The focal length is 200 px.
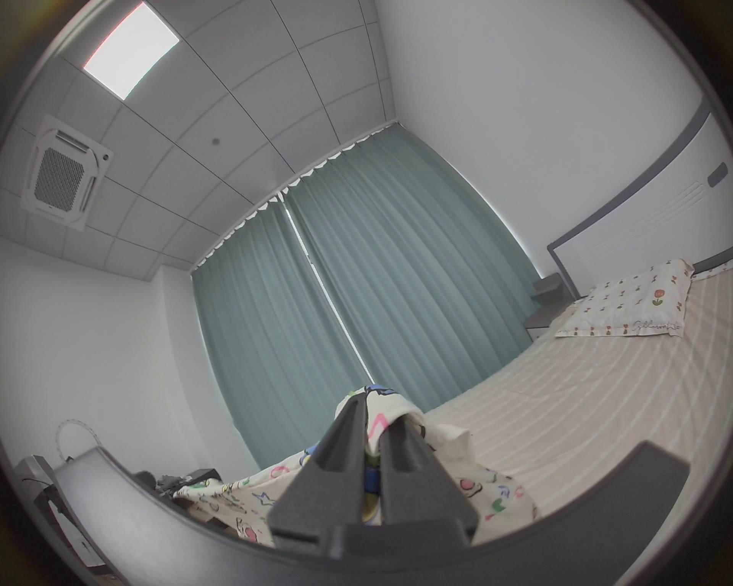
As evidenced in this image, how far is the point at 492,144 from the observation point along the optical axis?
3.283ft

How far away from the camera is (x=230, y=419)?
1.668 meters

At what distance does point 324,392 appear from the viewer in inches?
60.89

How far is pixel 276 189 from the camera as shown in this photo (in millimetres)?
1989

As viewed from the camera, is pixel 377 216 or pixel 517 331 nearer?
pixel 517 331

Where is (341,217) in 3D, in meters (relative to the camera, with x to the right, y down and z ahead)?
(-0.226, -0.709, 1.773)

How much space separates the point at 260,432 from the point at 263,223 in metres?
2.249

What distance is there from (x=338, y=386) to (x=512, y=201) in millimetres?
1996

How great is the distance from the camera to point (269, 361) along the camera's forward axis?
1.709 metres

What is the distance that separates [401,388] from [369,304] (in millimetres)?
708

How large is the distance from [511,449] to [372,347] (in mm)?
1175

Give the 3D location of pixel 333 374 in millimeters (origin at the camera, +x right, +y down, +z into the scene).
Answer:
(-273, 670, 1552)

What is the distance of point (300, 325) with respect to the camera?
168.7 centimetres

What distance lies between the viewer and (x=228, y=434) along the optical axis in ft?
5.042

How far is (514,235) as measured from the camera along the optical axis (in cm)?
138.6

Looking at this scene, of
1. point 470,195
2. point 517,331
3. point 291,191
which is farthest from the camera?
point 291,191

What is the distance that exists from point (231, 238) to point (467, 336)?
2729 mm

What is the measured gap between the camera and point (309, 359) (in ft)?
5.312

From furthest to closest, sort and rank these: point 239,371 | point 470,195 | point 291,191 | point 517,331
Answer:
point 291,191
point 239,371
point 470,195
point 517,331

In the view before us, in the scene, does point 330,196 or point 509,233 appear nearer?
point 509,233

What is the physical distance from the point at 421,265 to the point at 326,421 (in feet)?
5.084

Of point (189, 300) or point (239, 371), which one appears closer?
point (239, 371)

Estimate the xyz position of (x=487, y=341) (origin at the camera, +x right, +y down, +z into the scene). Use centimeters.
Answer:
(93.4, 36.7, 134.7)
